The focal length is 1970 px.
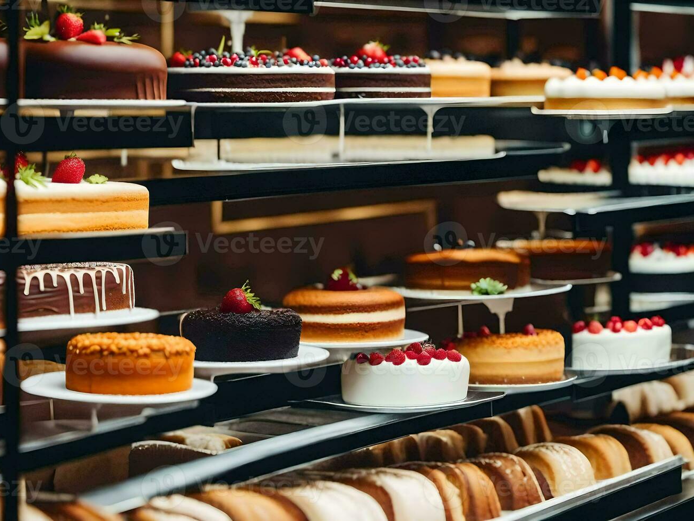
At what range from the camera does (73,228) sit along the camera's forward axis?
4462 mm

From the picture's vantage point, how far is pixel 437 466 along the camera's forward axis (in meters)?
6.14

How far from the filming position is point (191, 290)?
237 inches

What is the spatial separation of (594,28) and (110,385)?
4.19 meters

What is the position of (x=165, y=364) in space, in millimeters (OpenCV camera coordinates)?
(-429, 245, 4643)

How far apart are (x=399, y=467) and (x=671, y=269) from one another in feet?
8.27

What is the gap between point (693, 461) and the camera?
7.55 m

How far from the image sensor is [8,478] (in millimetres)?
4013

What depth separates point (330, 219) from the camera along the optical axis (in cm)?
672

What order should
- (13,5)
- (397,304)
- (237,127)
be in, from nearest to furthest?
1. (13,5)
2. (237,127)
3. (397,304)

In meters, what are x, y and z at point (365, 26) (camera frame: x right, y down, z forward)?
(0.06, -0.81, 6.81)

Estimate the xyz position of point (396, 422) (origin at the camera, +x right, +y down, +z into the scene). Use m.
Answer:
(0.14, 0.46, 5.60)

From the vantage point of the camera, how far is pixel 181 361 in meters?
4.71

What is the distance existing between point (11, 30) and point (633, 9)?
15.6 ft

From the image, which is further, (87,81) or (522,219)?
(522,219)

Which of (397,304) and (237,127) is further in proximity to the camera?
(397,304)

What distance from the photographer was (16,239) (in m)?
3.95

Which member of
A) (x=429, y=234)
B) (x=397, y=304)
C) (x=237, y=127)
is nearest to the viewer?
(x=237, y=127)

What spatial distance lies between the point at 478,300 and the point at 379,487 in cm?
99

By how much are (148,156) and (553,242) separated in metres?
2.14

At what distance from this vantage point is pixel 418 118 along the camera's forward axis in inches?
239

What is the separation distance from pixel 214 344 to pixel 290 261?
1322 mm

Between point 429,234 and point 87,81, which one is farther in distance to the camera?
point 429,234
